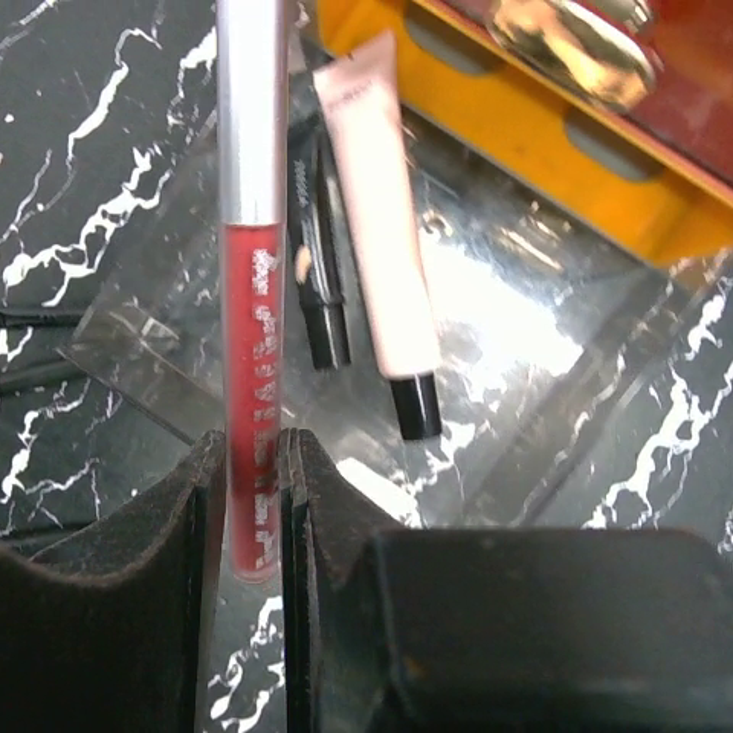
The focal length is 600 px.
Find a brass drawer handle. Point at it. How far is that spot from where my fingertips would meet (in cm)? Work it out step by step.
Where the fingertips would meet: at (255, 440), depth ≈ 14.9 cm
Brass drawer handle: at (578, 45), depth ≈ 12.8 cm
Ahead = object depth − fingertip depth = 12.8 − 14.9 = -2.1 cm
Right of the fingertips ≈ 7.0 cm
Down from the fingertips ≈ -8.7 cm
Distance = √(ahead² + right² + down²) = √((-2.1)² + 7.0² + (-8.7)²) = 11.4 cm
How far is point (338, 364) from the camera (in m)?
0.236
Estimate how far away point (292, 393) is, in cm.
33.0
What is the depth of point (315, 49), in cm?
24.1
